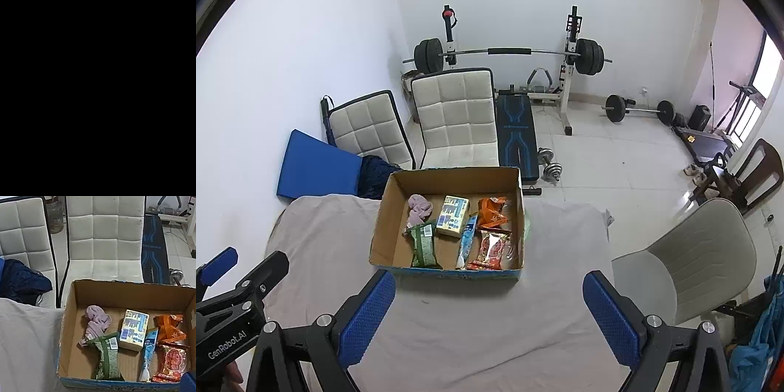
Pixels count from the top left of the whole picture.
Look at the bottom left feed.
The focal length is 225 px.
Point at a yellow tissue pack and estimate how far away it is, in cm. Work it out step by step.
Pixel: (134, 331)
Opposite edges: (129, 350), (137, 311)
Size in pixels = √((137 − 129)² + (350 − 311)²) = 40 px
Physical size ≈ 9.7 cm
Distance = focal length × physical size / size in pixels = 225 × 9.7 / 40 = 54.6 cm
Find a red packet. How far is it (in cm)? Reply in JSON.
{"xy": [171, 364], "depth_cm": 48.7}
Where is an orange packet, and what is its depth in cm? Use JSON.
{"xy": [171, 329], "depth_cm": 51.9}
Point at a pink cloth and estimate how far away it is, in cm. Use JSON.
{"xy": [96, 322], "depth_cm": 54.2}
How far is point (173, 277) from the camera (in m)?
1.543
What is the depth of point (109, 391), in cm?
47.9
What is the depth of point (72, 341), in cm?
55.3
